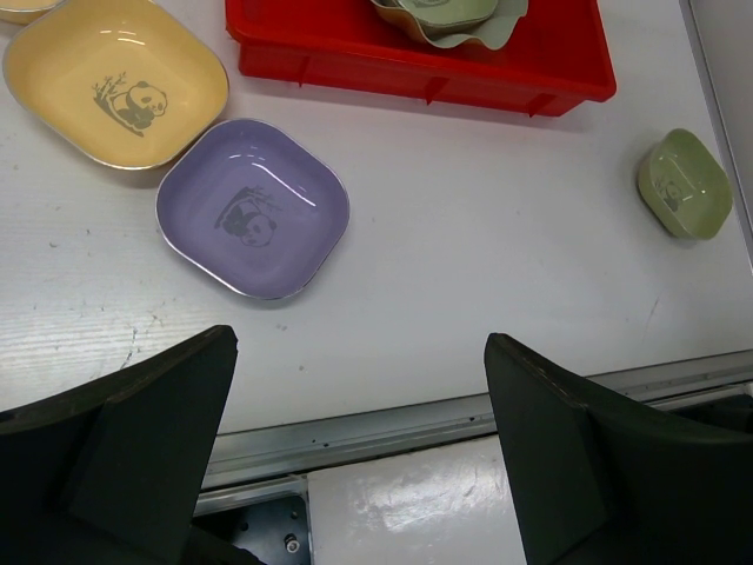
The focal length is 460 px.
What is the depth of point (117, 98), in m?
0.395
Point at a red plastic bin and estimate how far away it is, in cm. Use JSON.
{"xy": [361, 58], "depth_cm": 41.7}
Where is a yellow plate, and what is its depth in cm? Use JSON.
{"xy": [111, 71], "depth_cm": 39.7}
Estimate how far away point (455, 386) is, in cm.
46.3
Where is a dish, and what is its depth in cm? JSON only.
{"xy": [684, 185], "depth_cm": 66.2}
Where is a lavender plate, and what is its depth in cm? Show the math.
Location: (252, 208)
Opposite edges: (182, 158), (323, 258)
Span in pixels = sqrt((323 - 182)**2 + (258 - 158)**2) = 173 px
Actual span ~ 14.3 cm
Depth = focal length * actual span / span in pixels = 460 * 14.3 / 173 = 38.0 cm
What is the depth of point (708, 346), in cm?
61.6
